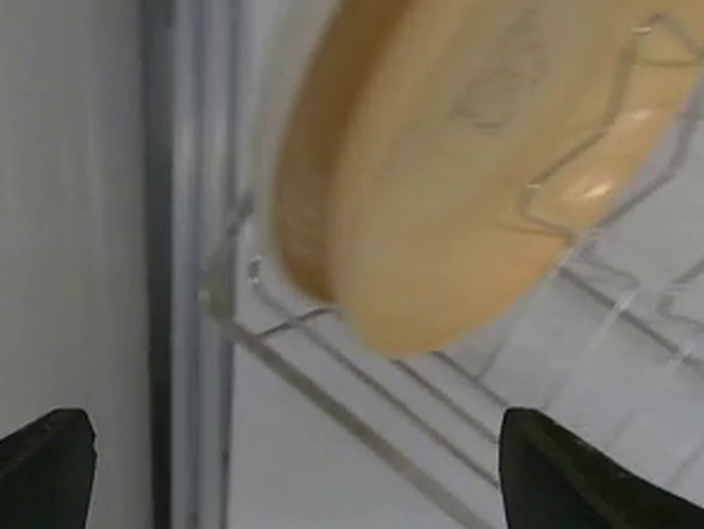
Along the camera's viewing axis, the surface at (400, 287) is 29.1 centimetres out.
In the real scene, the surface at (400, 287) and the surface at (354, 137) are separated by 7.3 centimetres, point to point.
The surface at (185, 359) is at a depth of 52.1 centimetres.
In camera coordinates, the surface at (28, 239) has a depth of 45.4 centimetres.
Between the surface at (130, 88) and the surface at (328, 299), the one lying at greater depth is the surface at (130, 88).
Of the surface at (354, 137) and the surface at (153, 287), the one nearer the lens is the surface at (354, 137).
